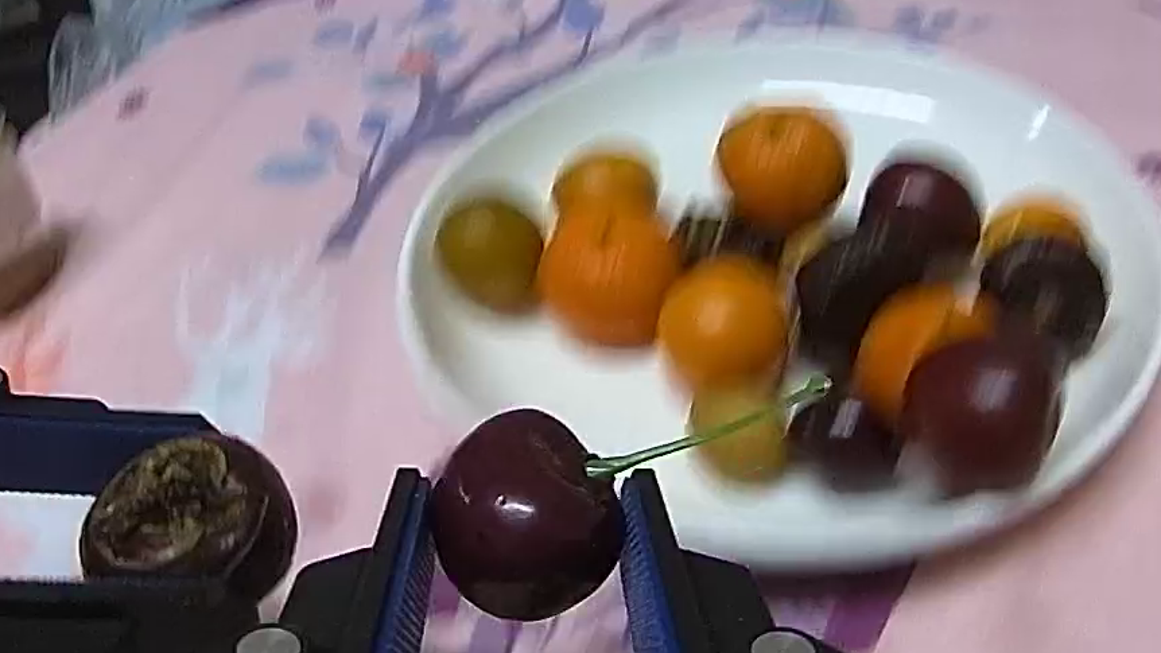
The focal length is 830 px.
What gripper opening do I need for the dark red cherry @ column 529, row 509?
roughly 2.5 centimeters
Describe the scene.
A gripper holds a dark red cherry with a green stem above a table with a pink patterned cloth. Behind it, a white oval plate holds a blurry mix of small orange, yellowish and dark red fruit. Another dark, round fruit with a rough brown patch is at the lower left.
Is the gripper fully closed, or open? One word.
Open
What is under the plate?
a pink patterned tablecloth
